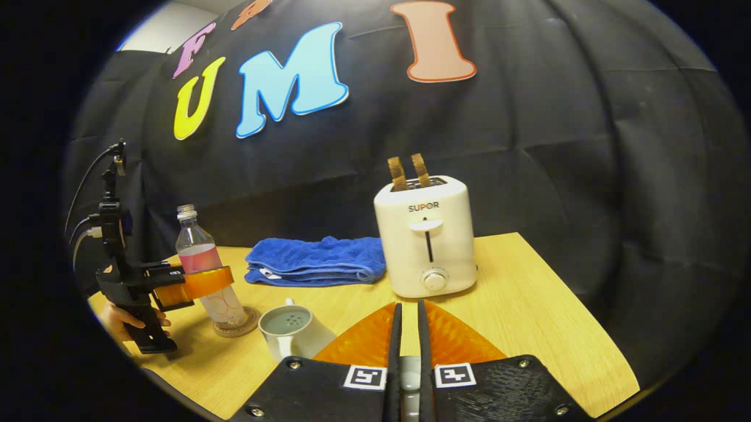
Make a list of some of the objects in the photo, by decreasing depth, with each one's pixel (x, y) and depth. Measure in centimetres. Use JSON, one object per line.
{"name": "colorful letter cutout", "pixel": [311, 64], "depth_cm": 43.6}
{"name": "colorful letter cutout", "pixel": [438, 58], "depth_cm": 43.0}
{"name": "blue towel", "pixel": [329, 261], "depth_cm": 38.6}
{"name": "white toaster", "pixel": [426, 233], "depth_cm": 26.7}
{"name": "white mug", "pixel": [290, 329], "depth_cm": 16.0}

